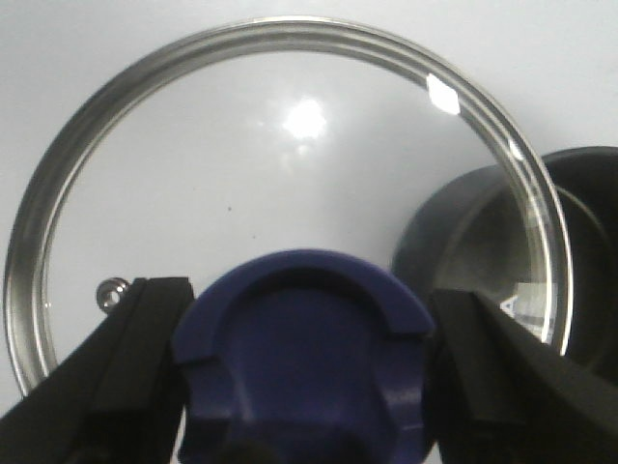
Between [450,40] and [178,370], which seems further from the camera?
[450,40]

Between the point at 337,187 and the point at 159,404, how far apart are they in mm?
225

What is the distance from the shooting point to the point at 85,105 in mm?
159

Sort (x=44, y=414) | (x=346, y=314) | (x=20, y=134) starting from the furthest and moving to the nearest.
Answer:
(x=20, y=134) → (x=346, y=314) → (x=44, y=414)

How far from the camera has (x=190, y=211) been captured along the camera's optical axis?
288 mm

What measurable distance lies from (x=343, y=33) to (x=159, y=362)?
0.126 metres

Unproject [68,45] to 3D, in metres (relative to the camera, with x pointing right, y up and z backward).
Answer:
(-0.140, 0.095, -0.276)

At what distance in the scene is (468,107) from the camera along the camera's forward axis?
6.94 inches

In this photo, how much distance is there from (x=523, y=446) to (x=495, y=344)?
0.018 meters

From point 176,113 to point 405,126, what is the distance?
14.1 cm

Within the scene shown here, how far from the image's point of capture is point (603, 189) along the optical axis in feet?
0.869

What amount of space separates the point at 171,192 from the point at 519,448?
0.804 ft

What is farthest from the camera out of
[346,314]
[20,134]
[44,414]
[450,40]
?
[450,40]

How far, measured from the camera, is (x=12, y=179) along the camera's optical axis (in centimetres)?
27.8

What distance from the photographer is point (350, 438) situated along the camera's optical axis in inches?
3.18

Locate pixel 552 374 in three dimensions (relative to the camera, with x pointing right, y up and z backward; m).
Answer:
(0.039, -0.026, -0.076)

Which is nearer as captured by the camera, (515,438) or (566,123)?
(515,438)

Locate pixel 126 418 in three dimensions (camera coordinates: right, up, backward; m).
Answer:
(-0.028, -0.031, -0.072)

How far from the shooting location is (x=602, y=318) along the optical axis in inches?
12.41

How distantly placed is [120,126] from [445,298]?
237mm

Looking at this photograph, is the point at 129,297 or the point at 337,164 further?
the point at 337,164

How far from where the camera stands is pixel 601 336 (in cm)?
31.6

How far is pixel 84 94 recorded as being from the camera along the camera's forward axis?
279mm
